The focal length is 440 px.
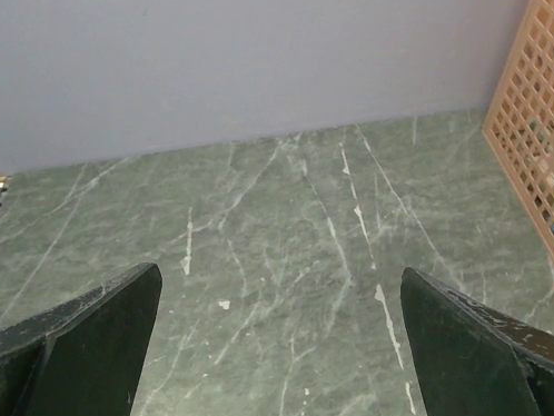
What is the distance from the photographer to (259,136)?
0.668 metres

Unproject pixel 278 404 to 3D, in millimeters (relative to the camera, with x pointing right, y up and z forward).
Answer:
(2, -197, 429)

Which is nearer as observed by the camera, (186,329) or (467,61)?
(186,329)

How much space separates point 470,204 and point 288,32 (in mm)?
316

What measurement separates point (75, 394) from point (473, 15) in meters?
0.609

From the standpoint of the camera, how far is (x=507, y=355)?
0.255 feet

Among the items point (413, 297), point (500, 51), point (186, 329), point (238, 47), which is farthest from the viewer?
point (500, 51)

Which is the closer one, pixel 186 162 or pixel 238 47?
pixel 238 47

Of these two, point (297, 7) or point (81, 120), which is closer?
point (297, 7)

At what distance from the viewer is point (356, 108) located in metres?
0.645

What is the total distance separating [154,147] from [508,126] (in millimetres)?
501

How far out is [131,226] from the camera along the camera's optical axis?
585mm

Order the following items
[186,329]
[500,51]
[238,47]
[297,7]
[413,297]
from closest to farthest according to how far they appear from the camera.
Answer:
[413,297], [186,329], [297,7], [238,47], [500,51]

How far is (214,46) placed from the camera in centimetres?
55.1

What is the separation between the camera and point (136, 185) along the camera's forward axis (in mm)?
631

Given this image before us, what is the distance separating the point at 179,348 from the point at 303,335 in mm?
136

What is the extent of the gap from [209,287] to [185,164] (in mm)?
212

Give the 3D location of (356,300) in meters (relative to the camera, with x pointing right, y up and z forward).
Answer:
(0.090, -0.105, 0.489)

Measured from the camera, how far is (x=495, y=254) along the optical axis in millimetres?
507

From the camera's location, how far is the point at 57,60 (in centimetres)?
54.6

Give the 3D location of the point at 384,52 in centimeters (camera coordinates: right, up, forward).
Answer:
(14.2, 20.5, 57.8)

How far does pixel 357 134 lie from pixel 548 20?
272 mm

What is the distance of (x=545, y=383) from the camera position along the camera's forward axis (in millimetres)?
66
